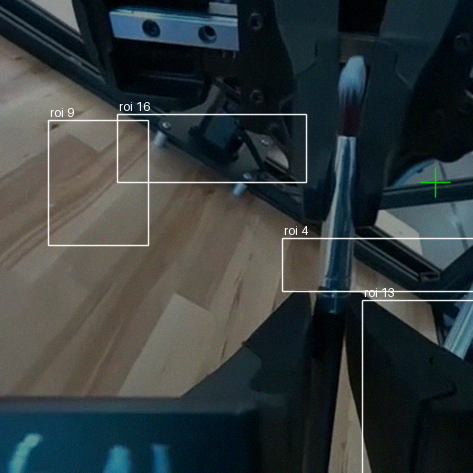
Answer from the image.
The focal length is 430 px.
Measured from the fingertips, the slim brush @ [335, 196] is 3 cm away.
